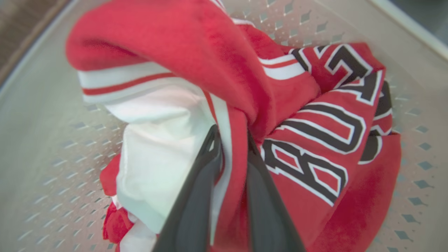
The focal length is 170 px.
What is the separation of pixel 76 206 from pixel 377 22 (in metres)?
0.231

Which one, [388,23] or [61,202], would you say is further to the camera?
[61,202]

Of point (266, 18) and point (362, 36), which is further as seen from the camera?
point (266, 18)

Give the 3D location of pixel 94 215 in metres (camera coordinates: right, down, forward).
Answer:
(-0.113, 0.082, 0.144)

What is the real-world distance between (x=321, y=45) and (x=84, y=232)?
9.35 inches

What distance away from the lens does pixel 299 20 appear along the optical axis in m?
0.115

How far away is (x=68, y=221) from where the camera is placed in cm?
11.8

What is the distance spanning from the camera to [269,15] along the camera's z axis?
11.9 centimetres

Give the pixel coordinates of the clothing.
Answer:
(217, 52)

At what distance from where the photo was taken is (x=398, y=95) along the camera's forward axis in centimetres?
11.7

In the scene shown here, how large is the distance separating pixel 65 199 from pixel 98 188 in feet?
0.100

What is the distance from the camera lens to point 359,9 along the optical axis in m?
0.090

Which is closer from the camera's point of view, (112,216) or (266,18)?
(266,18)

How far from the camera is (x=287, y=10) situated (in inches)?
4.40

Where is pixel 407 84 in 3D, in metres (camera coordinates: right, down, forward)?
(0.121, -0.024, 0.107)

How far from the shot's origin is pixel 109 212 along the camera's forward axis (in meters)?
0.159

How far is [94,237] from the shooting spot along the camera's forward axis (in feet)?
0.474

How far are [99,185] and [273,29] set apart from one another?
0.191 meters
